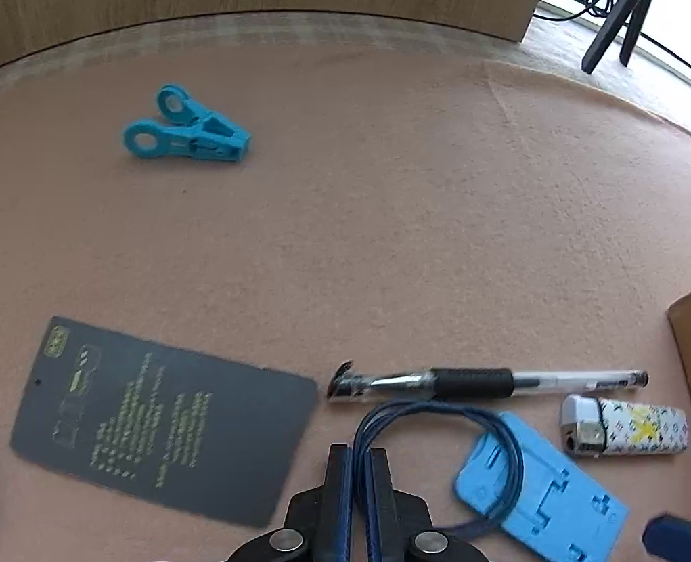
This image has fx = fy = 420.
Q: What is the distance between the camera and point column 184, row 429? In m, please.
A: 0.114 meters from the camera.
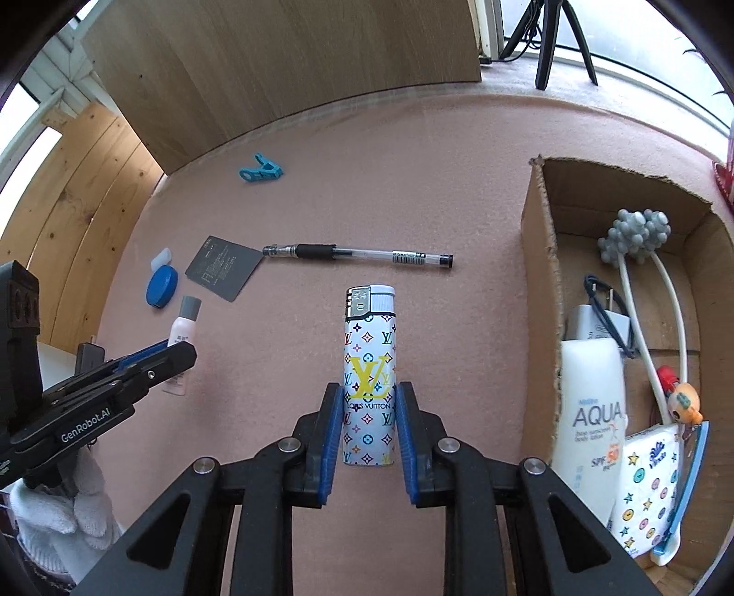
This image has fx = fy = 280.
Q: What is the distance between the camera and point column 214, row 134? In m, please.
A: 0.331 meters from the camera.
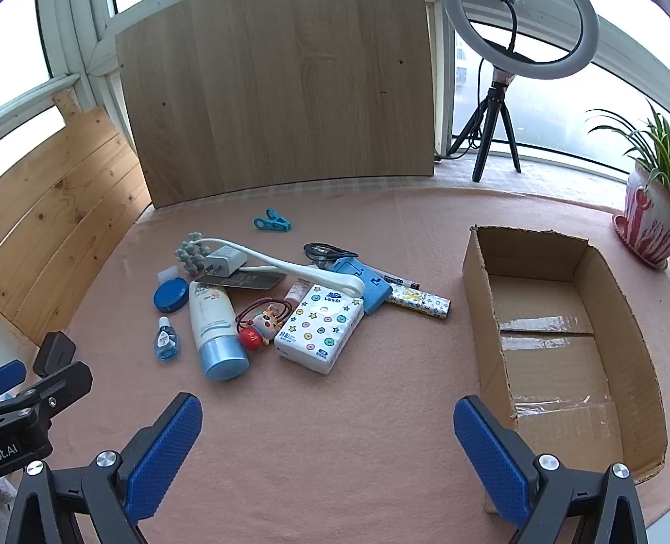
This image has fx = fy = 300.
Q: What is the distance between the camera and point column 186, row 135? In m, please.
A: 0.462 meters from the camera.
